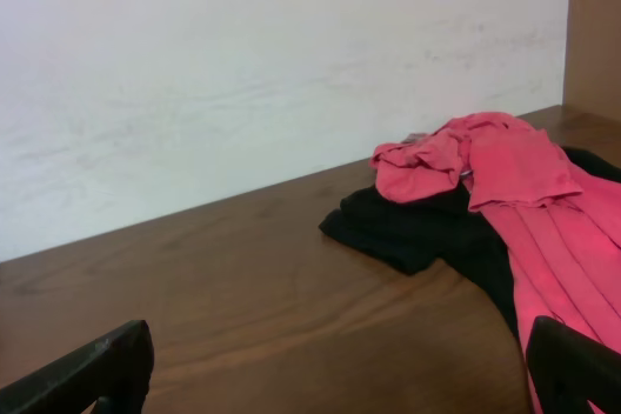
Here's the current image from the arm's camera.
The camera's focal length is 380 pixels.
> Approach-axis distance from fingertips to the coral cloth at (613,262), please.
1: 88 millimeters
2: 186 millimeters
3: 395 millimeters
2
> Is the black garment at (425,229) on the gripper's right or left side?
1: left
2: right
2
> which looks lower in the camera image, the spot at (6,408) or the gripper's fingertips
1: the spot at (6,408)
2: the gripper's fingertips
1
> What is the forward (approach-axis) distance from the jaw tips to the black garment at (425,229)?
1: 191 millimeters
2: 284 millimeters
2
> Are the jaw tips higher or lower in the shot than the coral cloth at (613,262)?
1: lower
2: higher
1
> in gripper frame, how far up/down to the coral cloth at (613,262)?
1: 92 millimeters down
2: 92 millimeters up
1
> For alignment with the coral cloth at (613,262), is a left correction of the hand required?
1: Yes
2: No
2
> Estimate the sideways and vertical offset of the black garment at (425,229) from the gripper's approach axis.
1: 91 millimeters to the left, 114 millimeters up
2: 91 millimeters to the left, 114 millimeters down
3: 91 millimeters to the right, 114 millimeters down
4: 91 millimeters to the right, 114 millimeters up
3
